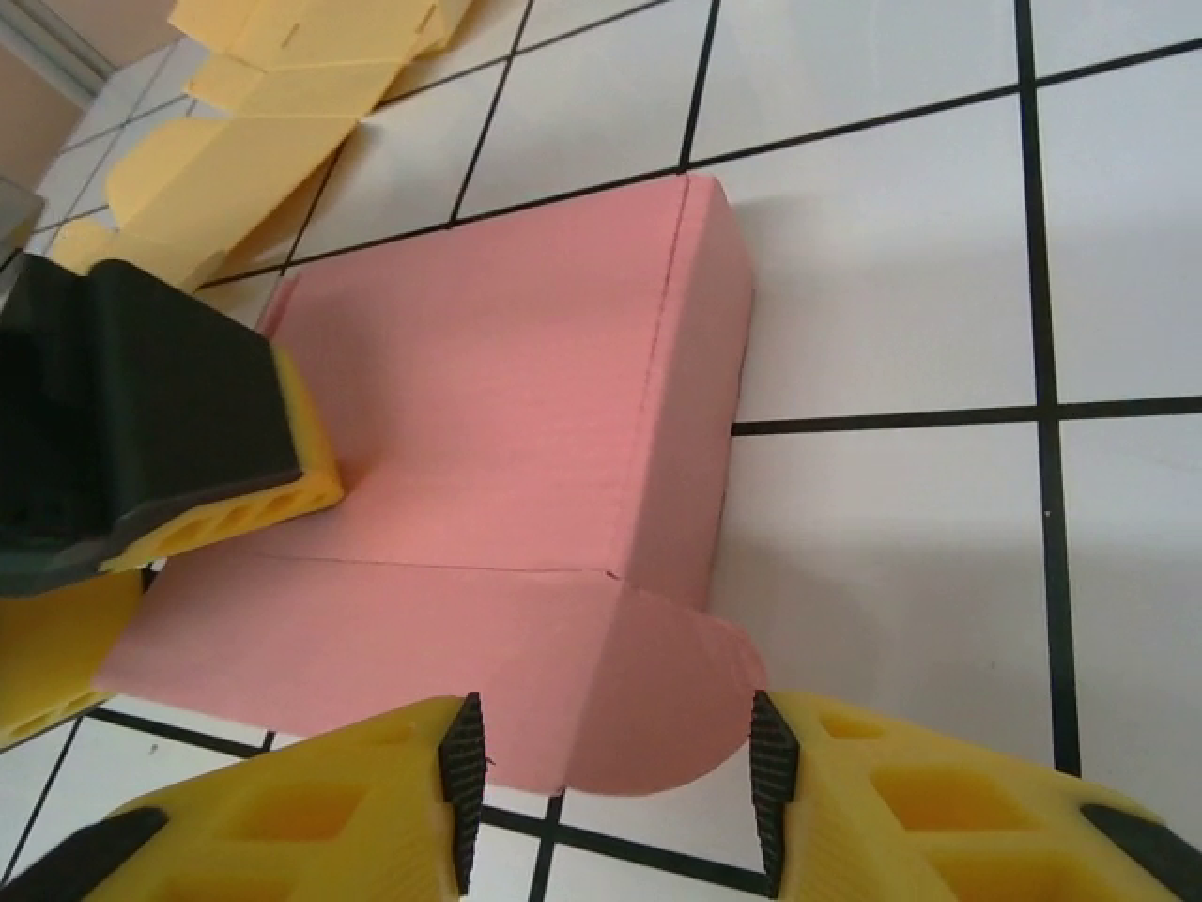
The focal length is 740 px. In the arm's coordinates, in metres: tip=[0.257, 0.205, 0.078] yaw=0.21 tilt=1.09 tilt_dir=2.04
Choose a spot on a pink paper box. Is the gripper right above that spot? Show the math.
Pink paper box: pixel (523, 374)
Where the gripper would land: (781, 801)
Gap right in the image ≈ -0.036 m
Gap up in the image ≈ 0.089 m
Image right, in the arm's axes = (cos(yaw), sin(yaw)) = (cos(0.21), sin(0.21)) = (0.978, 0.208)
Image up, in the arm's axes = (-sin(yaw), cos(yaw)) = (-0.208, 0.978)
Move = gap right × image right + gap up × image up = -0.036 × (0.978, 0.208) + 0.089 × (-0.208, 0.978) = (-0.054, 0.080) m
Goal = tip + move = (0.257, 0.205) + (-0.054, 0.080) = (0.203, 0.285) m
Distance to move = √((-0.054)² + 0.080²) = 0.097 m
Lined up (within 0.02 m)? 0.097 ≥ 0.02, so no
